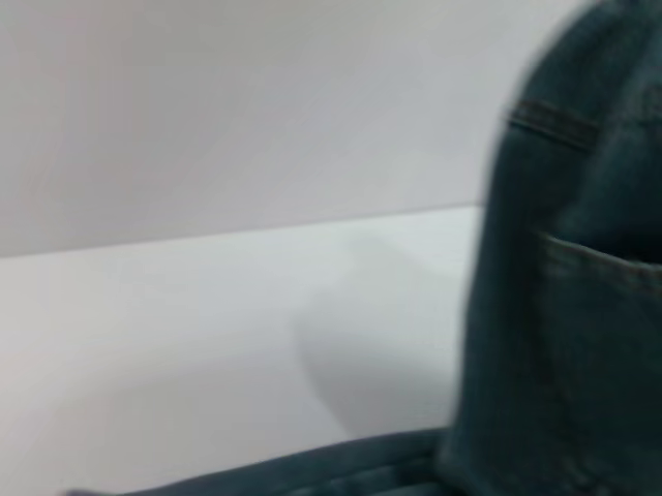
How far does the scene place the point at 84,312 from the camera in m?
0.312

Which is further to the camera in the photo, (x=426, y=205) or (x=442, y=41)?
(x=426, y=205)

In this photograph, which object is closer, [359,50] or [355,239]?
[359,50]

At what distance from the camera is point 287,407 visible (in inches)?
11.67

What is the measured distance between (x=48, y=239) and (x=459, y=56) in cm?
30.7

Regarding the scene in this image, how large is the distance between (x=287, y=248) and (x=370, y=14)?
15.9cm

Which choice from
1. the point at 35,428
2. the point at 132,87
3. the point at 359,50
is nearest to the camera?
the point at 35,428

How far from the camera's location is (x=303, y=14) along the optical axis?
1.160ft

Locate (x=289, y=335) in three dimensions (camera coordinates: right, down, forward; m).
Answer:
(-0.020, 0.047, 0.347)

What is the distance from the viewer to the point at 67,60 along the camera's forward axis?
0.939 feet

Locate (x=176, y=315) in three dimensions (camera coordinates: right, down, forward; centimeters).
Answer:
(-7.8, 3.4, 33.2)

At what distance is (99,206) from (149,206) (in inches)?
1.17

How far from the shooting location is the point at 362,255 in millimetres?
461

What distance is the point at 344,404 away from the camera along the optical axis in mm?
311

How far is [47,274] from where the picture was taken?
32.9cm

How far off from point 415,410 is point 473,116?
0.286 meters

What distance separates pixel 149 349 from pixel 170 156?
0.113m

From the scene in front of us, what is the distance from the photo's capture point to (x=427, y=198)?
0.556 metres

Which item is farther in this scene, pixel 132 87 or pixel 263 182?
pixel 263 182

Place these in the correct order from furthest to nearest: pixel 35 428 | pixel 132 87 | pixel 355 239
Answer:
pixel 355 239
pixel 132 87
pixel 35 428

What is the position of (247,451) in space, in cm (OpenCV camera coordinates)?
(-3.2, 8.4, 26.6)

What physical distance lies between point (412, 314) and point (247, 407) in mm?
157

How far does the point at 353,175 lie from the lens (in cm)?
46.9
